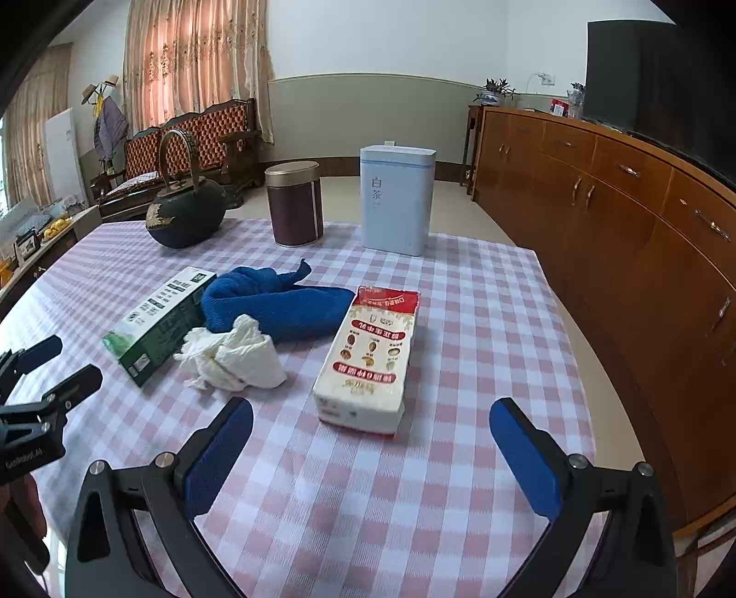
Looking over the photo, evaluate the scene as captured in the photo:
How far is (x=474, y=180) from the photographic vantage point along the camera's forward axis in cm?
181.7

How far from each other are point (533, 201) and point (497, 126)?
0.665 metres

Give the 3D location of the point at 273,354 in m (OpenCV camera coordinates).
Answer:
(-0.064, 0.025, 0.176)

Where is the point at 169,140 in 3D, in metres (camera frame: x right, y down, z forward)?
(-1.820, -1.593, 1.687)

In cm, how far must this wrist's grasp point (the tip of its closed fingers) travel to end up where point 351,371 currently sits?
3.5

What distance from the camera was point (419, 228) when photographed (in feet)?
1.011

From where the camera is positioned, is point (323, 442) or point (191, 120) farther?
point (191, 120)

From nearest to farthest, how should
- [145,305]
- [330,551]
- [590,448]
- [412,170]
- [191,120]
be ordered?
[330,551], [590,448], [145,305], [412,170], [191,120]

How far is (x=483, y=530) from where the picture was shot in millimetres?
114

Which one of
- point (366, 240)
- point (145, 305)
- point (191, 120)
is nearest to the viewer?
point (145, 305)

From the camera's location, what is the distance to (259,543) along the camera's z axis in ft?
0.352

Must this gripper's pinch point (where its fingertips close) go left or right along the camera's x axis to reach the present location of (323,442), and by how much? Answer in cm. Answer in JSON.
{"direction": "left", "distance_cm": 3.0}

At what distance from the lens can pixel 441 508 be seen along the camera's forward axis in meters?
0.127

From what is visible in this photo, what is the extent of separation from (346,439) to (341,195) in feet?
6.406

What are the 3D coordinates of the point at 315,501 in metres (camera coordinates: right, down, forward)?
(-0.031, 0.103, 0.131)

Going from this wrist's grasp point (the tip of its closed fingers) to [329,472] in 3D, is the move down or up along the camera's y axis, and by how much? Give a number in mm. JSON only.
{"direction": "down", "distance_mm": 54}

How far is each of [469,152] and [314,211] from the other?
2.226 meters

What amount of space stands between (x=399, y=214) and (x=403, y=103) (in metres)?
2.259

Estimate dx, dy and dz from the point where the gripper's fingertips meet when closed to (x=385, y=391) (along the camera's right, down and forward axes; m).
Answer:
(0.007, 0.004, 0.021)

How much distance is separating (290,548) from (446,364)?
16.6 cm

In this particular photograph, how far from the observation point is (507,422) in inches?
3.55

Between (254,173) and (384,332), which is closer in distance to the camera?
(384,332)

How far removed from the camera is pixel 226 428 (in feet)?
0.269

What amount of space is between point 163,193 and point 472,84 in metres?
2.493

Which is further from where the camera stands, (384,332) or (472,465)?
(384,332)

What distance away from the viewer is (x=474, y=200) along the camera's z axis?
1908 mm

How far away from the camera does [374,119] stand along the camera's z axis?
1939 mm
